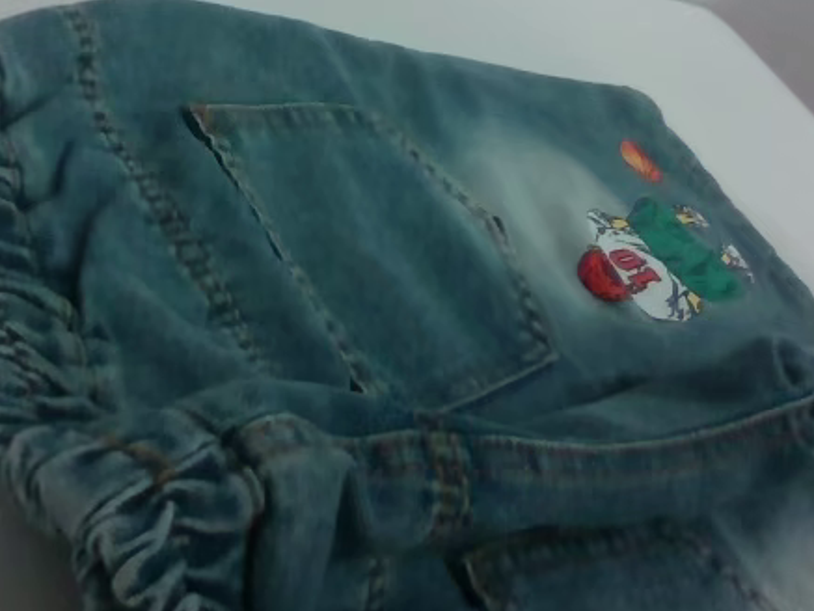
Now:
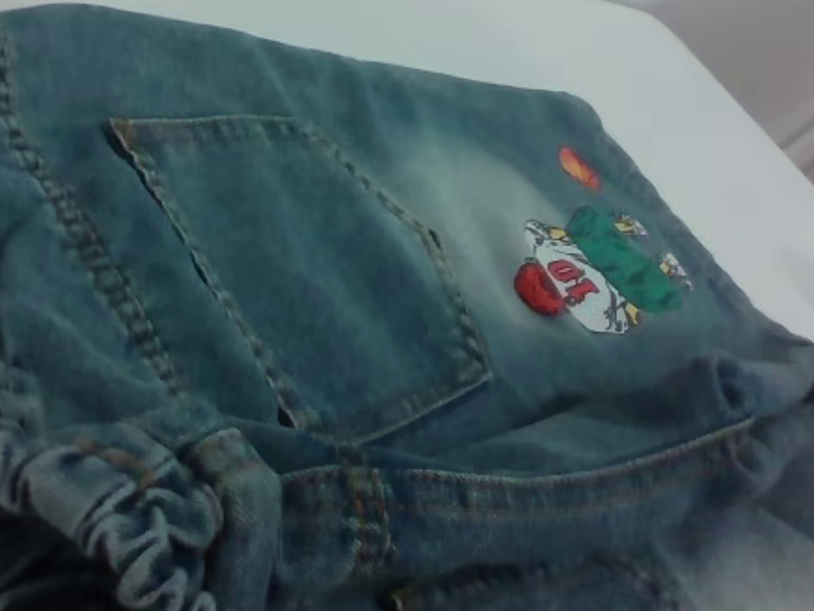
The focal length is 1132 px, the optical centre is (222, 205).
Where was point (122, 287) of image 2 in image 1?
[202, 261]
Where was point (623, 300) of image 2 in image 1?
[685, 289]
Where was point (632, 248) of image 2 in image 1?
[693, 239]
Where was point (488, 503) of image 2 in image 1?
[559, 469]
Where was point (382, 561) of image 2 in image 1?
[460, 522]
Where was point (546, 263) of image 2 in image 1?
[609, 252]
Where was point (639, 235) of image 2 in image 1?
[701, 227]
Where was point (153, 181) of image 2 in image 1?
[229, 163]
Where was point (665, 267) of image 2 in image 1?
[727, 258]
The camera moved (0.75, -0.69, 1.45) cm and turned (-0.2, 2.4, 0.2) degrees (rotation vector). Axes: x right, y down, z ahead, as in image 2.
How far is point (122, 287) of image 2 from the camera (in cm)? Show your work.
Match in image 1: (202, 261)
Lens distortion: small
Without the rotation = (202, 261) rotated by (0.2, -2.4, -0.2) degrees = (155, 257)
Disparity in x = 155 - 122 = 33 px
Pixels from centre = 155 - 222 = -67 px
Depth = (focal length × move right - pixels from centre × move ahead) / disparity = (1132 × 0.75 - (-67) × 1.45) / 33 = (849 - (-97.15)) / 33 = 946.15 / 33 = 28.7 cm
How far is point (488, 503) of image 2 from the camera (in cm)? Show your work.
Match in image 1: (559, 469)
Lens distortion: small
Without the rotation = (559, 469) rotated by (0.2, -2.4, -0.2) degrees = (509, 461)
Disparity in y = 461 - 503 = -42 px
Pixels from centre = 461 - 205 = 256 px
Depth = (focal length × move down - pixels from centre × move ahead) / disparity = (1132 × (-0.69) - 256 × 1.45) / (-42) = (-781.08 - 371.2) / (-42) = -1152.28 / (-42) = 27.4 cm
